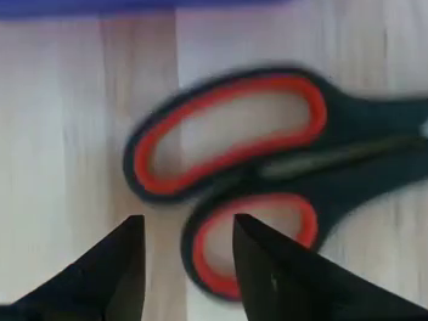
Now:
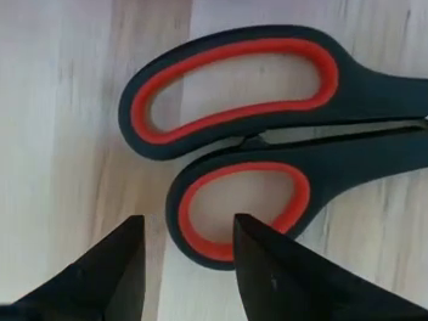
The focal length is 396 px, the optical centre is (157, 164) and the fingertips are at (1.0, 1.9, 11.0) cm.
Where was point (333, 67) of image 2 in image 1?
[319, 98]
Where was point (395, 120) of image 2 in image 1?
[389, 140]
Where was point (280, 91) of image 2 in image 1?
[273, 127]
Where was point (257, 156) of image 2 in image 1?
[259, 188]
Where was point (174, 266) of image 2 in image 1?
[197, 307]
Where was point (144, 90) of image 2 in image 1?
[144, 143]
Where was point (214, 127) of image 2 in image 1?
[215, 167]
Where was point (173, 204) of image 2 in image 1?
[186, 246]
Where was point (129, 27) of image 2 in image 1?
[123, 88]
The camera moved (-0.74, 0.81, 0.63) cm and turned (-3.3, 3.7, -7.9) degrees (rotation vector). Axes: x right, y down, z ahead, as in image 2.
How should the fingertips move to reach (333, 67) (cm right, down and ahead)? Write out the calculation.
In image 1: (319, 98)
Lens distortion: small
Corrected for the turn = (319, 98) rotated by (3.3, -3.7, 7.9) degrees = (300, 97)
Parallax in x = 300 − 333 = -33 px
Pixels from centre = 300 − 157 = 143 px
Depth = (focal length × move right − pixels from centre × move ahead) ÷ parallax = (396 × (-0.74) − 143 × 0.63) ÷ (-33) = (-293.04 − 90.09) ÷ (-33) = -383.13 ÷ (-33) = 11.6 cm
Right of the camera = (x − centre x) × depth ÷ focal length = (333 − 157) × 11.6 ÷ 396 = 5.2 cm
Down from the camera = (y − centre y) × depth ÷ focal length = (67 − 164) × 11.6 ÷ 396 = -2.8 cm
Offset = (right, down, depth) − fingertips = (5.2, -2.8, 11.6) − (1.0, 1.9, 11.0) = (4.2, -4.7, 0.6) cm
Between the fingers? no
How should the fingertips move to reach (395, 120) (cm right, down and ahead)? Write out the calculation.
In image 1: (389, 140)
Lens distortion: small
Corrected for the turn = (389, 140) rotated by (3.3, -3.7, 7.9) degrees = (359, 148)
Parallax in x = 359 − 395 = -36 px
Pixels from centre = 359 − 157 = 202 px
Depth = (focal length × move right − pixels from centre × move ahead) ÷ parallax = (396 × (-0.74) − 202 × 0.63) ÷ (-36) = (-293.04 − 127.26) ÷ (-36) = -420.3 ÷ (-36) = 11.7 cm
Right of the camera = (x − centre x) × depth ÷ focal length = (395 − 157) × 11.7 ÷ 396 = 7.0 cm
Down from the camera = (y − centre y) × depth ÷ focal length = (120 − 164) × 11.7 ÷ 396 = -1.3 cm
Offset = (right, down, depth) − fingertips = (7.0, -1.3, 11.7) − (1.0, 1.9, 11.0) = (6.0, -3.2, 0.7) cm
Between the fingers? no
